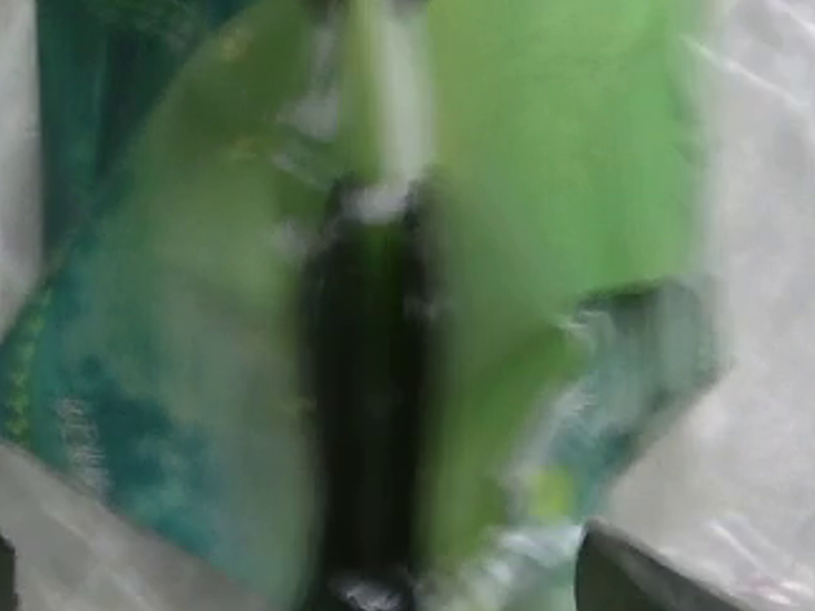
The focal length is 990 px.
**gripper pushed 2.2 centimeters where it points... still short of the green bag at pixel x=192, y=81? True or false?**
True.

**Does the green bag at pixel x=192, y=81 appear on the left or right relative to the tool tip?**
Left.

